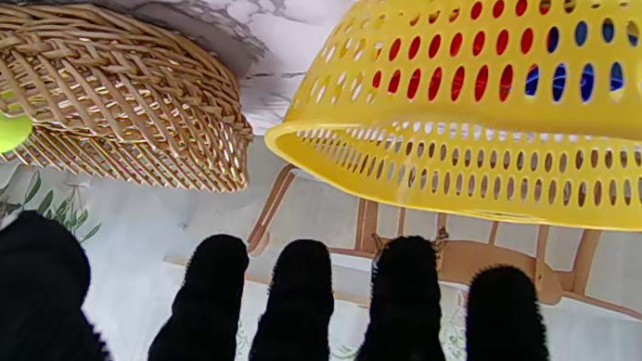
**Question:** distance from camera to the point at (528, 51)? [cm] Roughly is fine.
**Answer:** 16 centimetres

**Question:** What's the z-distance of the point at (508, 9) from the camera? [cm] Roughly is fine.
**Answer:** 17 centimetres

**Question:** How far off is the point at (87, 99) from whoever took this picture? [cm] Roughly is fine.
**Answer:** 25 centimetres

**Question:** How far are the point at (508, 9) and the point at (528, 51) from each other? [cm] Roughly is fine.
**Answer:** 2 centimetres

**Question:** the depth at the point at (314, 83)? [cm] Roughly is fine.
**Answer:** 20 centimetres

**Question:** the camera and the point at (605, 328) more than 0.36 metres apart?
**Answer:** yep

